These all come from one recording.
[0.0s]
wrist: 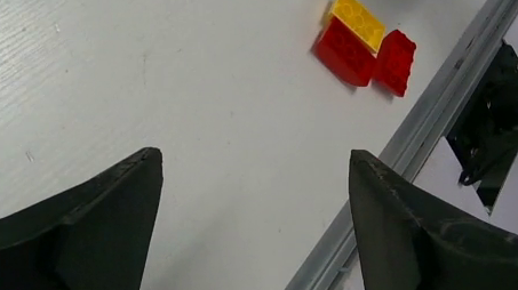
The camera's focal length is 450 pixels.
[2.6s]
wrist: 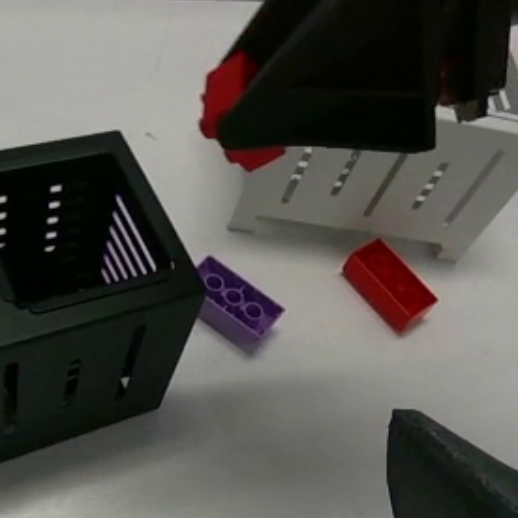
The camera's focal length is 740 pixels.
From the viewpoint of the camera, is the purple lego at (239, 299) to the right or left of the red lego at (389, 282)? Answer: left
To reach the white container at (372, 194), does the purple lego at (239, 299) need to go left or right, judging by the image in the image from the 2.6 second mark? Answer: right
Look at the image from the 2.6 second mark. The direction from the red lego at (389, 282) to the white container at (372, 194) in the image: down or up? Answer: up
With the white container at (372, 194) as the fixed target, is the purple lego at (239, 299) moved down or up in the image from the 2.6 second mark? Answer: up
